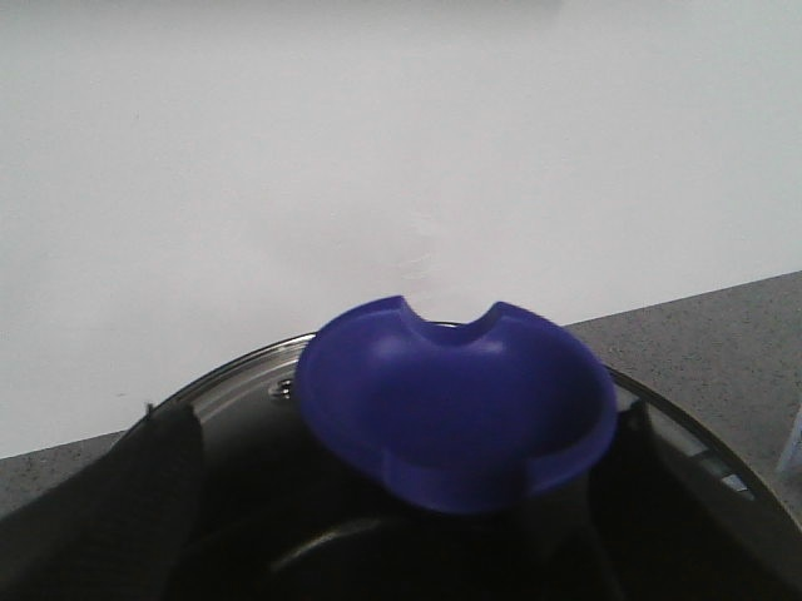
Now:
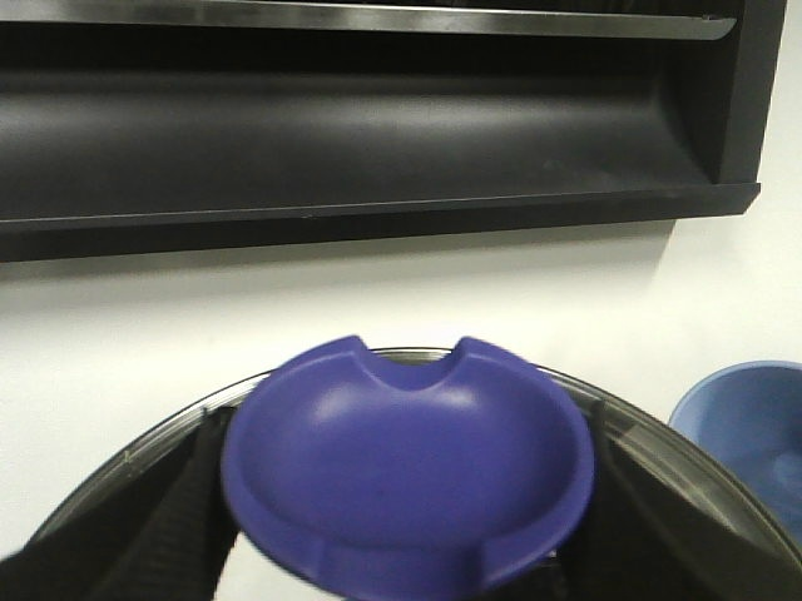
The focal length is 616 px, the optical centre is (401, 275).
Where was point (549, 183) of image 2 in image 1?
out of view
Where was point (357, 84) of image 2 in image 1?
out of view
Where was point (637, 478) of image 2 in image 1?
on the gripper
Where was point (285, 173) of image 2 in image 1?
out of view
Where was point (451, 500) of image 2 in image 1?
moved
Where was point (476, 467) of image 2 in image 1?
moved
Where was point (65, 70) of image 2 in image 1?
out of view
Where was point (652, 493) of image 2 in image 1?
on the gripper
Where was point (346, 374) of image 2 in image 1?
moved
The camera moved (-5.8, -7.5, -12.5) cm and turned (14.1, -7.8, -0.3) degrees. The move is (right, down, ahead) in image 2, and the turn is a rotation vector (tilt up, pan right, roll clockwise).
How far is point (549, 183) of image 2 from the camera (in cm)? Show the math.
In image 1: out of view, so can't triangulate
Estimated depth ≈ 41.8 cm
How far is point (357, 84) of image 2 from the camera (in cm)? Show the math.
In image 1: out of view, so can't triangulate
Estimated depth ≈ 39.5 cm
